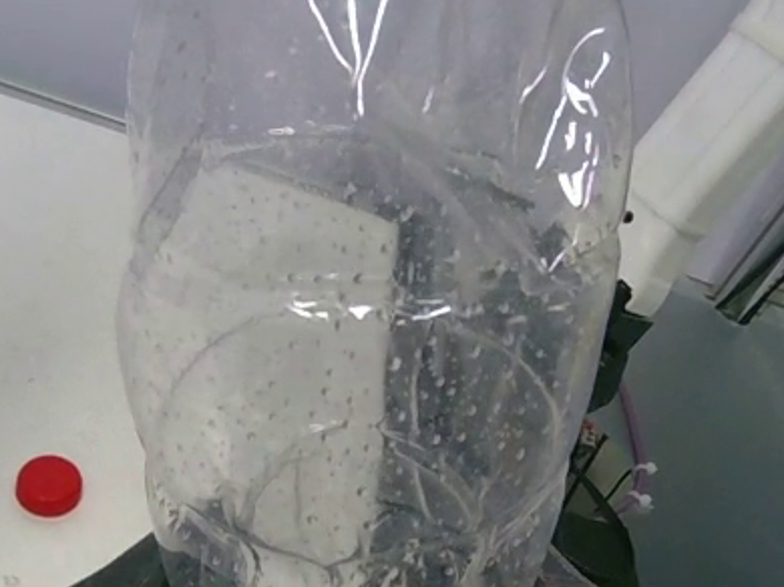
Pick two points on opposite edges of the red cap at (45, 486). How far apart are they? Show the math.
True span ~ 3.1 cm
Endpoints: (17, 486), (81, 486)
Span in the image = 81 - 17 = 64 px
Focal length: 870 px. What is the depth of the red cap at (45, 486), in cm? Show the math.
Depth = focal length * true span / span in the image = 870 * 3.1 / 64 = 42.1 cm
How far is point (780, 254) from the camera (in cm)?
76.3
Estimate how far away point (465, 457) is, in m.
0.087
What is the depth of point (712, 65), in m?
0.427
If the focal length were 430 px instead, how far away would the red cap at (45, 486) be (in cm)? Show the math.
Depth = focal length * true span / span in the image = 430 * 3.1 / 64 = 20.8 cm
